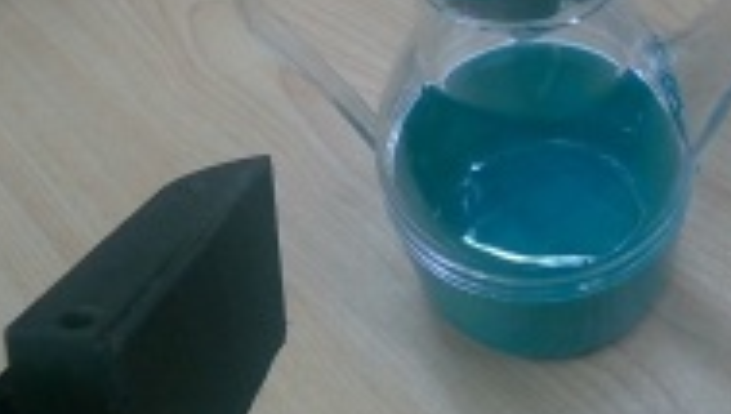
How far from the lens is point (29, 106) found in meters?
0.267

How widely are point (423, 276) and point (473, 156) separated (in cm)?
4.4

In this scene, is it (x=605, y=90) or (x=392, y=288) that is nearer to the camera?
(x=605, y=90)

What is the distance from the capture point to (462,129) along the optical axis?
0.455 ft

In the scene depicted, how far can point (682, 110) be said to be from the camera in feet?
0.473

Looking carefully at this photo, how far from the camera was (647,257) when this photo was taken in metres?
0.160

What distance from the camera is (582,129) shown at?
0.133 m

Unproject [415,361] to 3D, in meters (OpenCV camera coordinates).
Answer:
(0.012, 0.036, 0.199)

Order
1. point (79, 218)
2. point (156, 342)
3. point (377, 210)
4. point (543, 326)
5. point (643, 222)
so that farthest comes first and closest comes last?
point (79, 218)
point (377, 210)
point (543, 326)
point (643, 222)
point (156, 342)

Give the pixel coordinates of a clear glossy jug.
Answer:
[535,164]

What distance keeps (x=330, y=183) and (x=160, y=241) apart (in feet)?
0.481

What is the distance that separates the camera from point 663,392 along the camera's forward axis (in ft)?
0.593

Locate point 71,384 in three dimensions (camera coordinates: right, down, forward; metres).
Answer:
(-0.022, 0.013, 0.070)

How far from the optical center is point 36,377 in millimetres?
70

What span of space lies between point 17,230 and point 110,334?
18.9cm

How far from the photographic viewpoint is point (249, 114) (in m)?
0.247

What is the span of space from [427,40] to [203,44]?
0.149 m

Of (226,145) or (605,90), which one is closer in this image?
(605,90)
